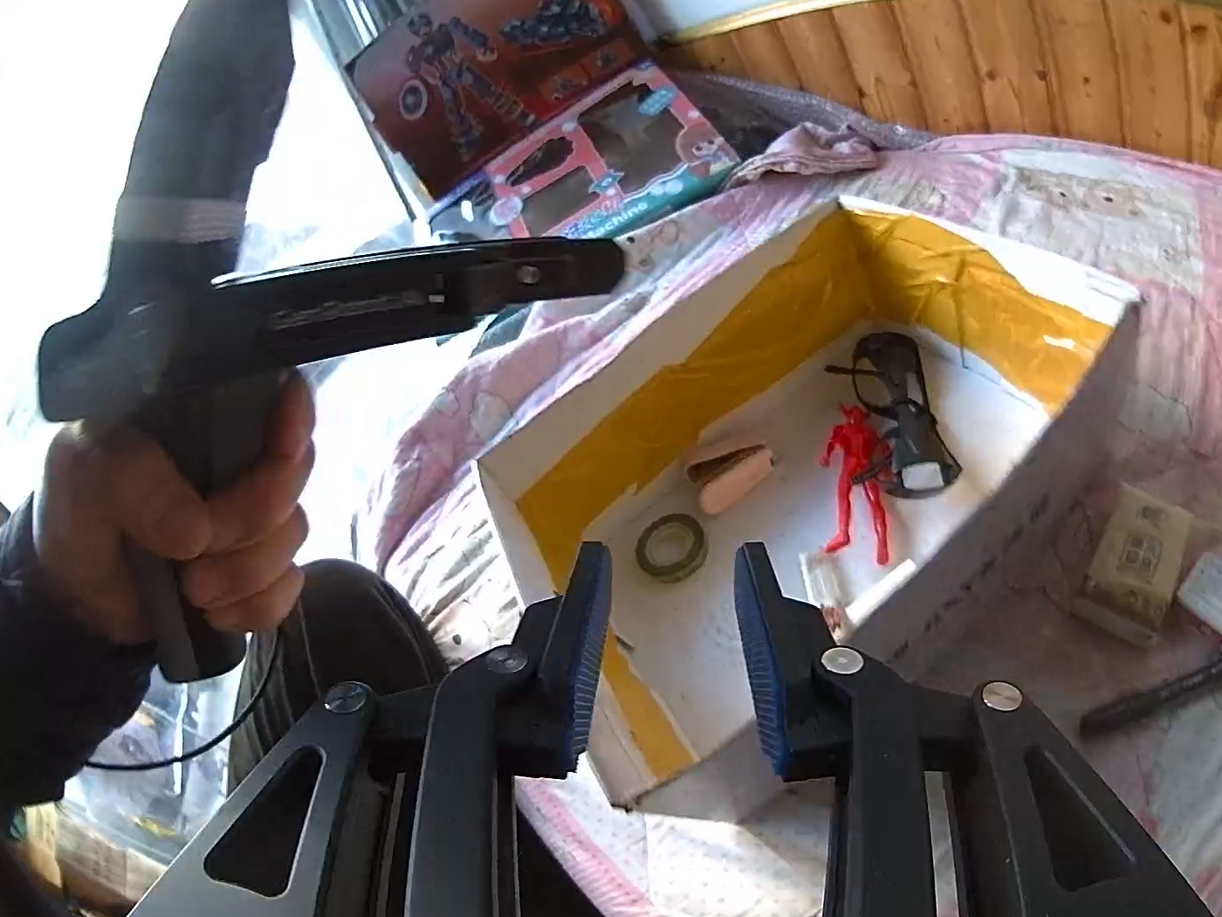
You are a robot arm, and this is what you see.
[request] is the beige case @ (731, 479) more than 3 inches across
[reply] No.
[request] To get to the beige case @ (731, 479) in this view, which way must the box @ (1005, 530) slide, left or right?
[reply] Left.
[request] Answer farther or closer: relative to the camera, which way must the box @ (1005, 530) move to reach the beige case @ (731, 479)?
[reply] Farther.
